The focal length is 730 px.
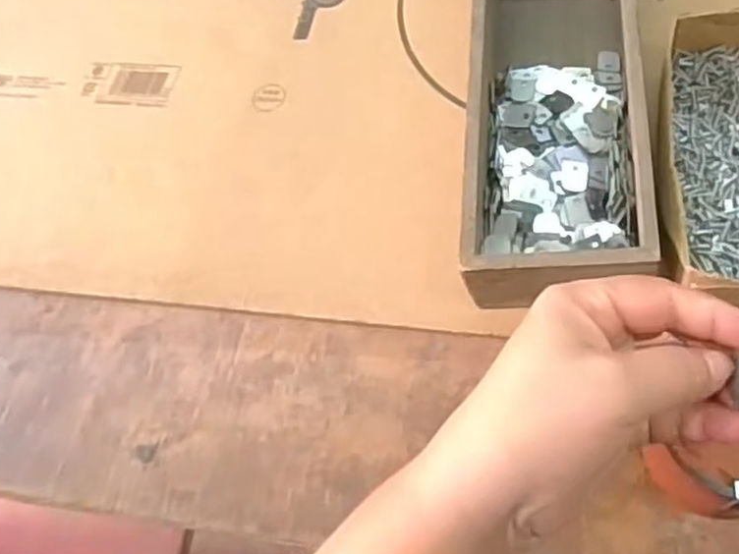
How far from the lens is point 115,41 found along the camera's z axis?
0.566m

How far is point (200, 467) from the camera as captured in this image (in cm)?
44.6

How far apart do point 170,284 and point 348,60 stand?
0.606ft

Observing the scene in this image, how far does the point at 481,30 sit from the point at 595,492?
265 millimetres

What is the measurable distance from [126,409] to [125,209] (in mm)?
123

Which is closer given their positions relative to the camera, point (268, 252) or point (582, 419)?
point (582, 419)

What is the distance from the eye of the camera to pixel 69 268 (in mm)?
499

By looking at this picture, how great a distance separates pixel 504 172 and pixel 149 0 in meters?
0.322

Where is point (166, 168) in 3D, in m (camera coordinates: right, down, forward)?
(-0.126, -0.074, 0.512)

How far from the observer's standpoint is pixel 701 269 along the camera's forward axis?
0.339m

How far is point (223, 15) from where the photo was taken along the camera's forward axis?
0.547 metres

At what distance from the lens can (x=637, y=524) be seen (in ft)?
1.202

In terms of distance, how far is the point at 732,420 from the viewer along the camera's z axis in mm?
236

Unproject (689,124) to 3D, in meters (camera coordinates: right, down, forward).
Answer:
(0.189, -0.090, 0.395)

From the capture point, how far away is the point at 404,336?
437mm

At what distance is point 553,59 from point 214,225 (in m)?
0.238

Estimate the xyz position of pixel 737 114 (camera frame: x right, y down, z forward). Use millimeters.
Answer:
(224, -98, 400)

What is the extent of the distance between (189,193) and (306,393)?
15.2cm

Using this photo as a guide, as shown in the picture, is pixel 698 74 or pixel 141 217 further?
pixel 141 217

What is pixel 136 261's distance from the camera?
1.610ft

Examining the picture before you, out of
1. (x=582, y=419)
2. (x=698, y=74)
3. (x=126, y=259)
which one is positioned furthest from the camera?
(x=126, y=259)

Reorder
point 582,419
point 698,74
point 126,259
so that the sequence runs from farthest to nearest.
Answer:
point 126,259 > point 698,74 > point 582,419
